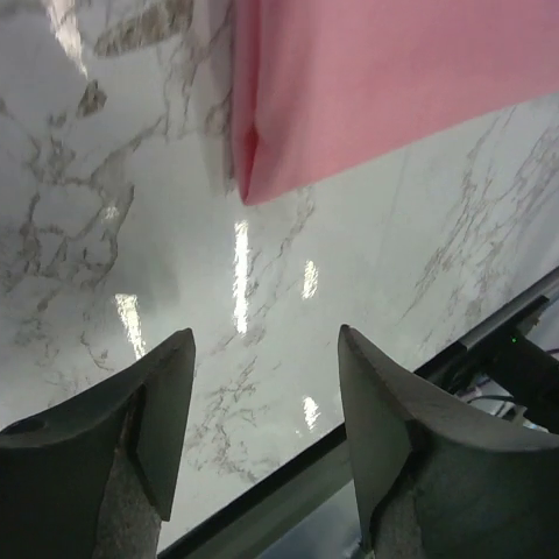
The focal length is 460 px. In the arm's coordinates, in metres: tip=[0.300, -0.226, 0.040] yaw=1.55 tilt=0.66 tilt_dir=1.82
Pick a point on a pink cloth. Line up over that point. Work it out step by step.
Pink cloth: pixel (344, 82)
Where the gripper would land: (211, 285)
Error right in the picture ≈ 0.039 m
Error up in the picture ≈ 0.070 m
Picture right, in the arm's axes = (cos(yaw), sin(yaw)) = (cos(1.55), sin(1.55)) = (0.021, 1.000)
Picture up, in the arm's axes = (-sin(yaw), cos(yaw)) = (-1.000, 0.021)
Move = error right · picture right + error up · picture up = 0.039 · (0.021, 1.000) + 0.070 · (-1.000, 0.021) = (-0.069, 0.040) m
Target = tip + move = (0.300, -0.226) + (-0.069, 0.040) = (0.231, -0.186) m
Length of the move = √((-0.069)² + 0.040²) = 0.080 m
Lined up to begin with (within 0.02 m)? 0.080 ≥ 0.02, so no
